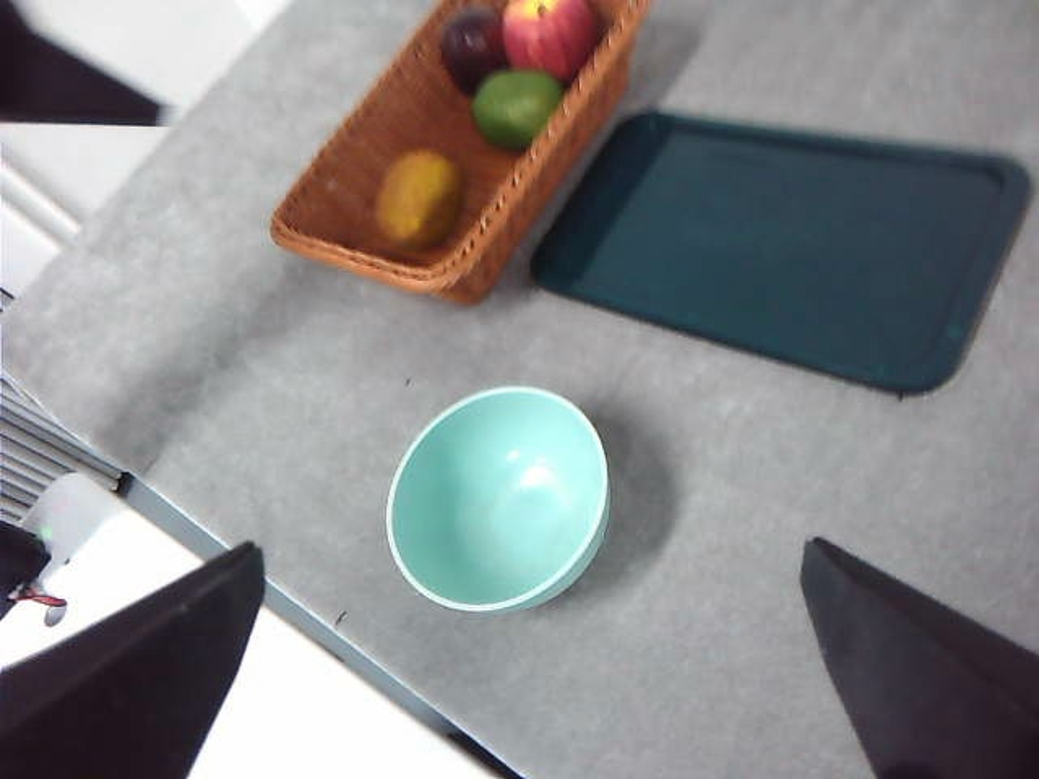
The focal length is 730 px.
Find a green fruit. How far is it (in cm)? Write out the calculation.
Pixel: (517, 104)
Edge pixels: (489, 142), (534, 72)
Size in pixels = √((534 - 489)² + (142 - 72)²) = 83 px
True size ≈ 5.7 cm
Depth = focal length × true size / size in pixels = 730 × 5.7 / 83 = 50.1 cm
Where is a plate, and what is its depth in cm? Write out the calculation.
Pixel: (786, 245)
Edge pixels: (587, 171), (994, 288)
Size in pixels = √((994 - 587)² + (288 - 171)²) = 423 px
True size ≈ 27.0 cm
Depth = focal length × true size / size in pixels = 730 × 27.0 / 423 = 46.6 cm
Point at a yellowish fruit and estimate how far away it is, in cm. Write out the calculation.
Pixel: (416, 198)
Edge pixels: (404, 255), (431, 152)
Size in pixels = √((431 - 404)² + (255 - 152)²) = 106 px
True size ≈ 7.6 cm
Depth = focal length × true size / size in pixels = 730 × 7.6 / 106 = 52.3 cm
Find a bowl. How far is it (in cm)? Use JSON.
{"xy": [497, 495], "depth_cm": 42.3}
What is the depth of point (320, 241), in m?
0.562
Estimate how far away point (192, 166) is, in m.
0.739
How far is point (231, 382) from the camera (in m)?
0.559
